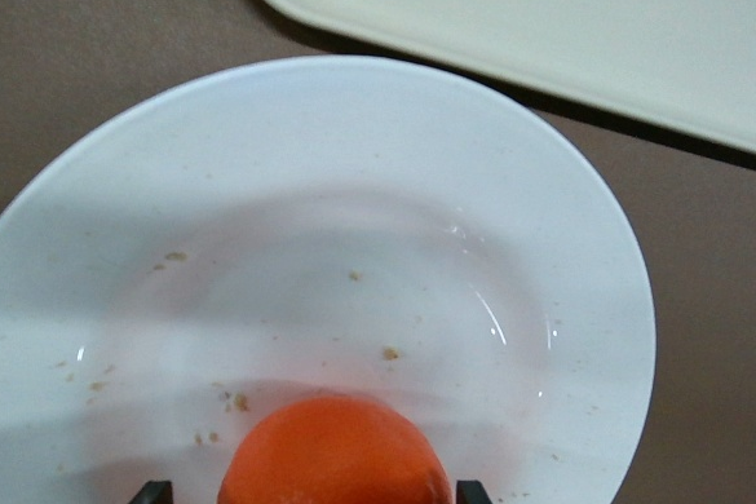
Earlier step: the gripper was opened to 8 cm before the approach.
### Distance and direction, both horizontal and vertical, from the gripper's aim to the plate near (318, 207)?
That's 0.1 cm right and 9.3 cm up.

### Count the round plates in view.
One.

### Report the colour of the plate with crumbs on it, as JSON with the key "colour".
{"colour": "white"}

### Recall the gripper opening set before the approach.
8 cm.

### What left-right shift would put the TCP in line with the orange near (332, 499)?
0.7 cm right or so.

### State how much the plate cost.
Can't tell from the photo.

